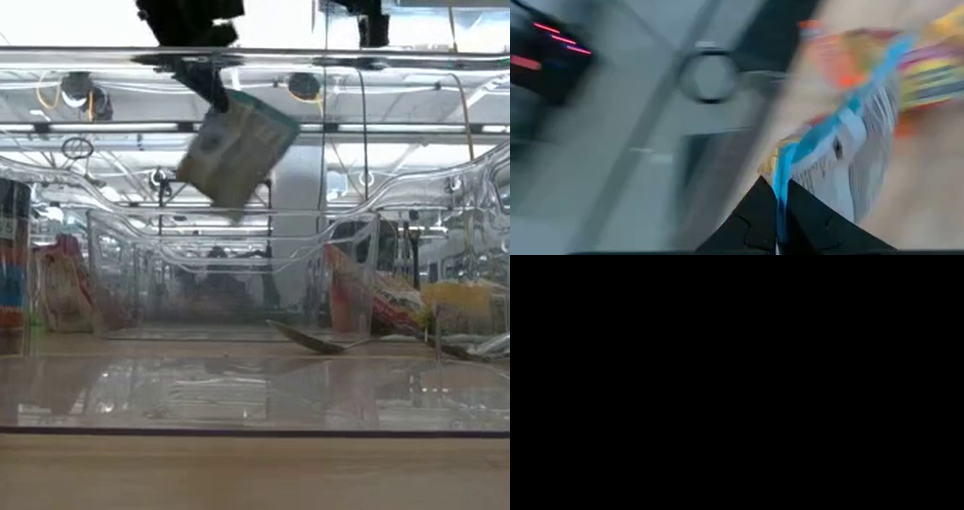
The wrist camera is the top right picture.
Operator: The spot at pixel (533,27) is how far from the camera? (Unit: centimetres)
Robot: 204.6 cm
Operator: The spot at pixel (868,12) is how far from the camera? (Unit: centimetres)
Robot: 44.1 cm
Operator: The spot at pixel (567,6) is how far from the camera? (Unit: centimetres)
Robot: 253.7 cm
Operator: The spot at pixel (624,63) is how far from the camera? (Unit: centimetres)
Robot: 213.7 cm
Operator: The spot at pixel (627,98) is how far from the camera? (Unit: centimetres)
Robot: 197.7 cm
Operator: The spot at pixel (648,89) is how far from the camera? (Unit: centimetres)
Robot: 192.3 cm
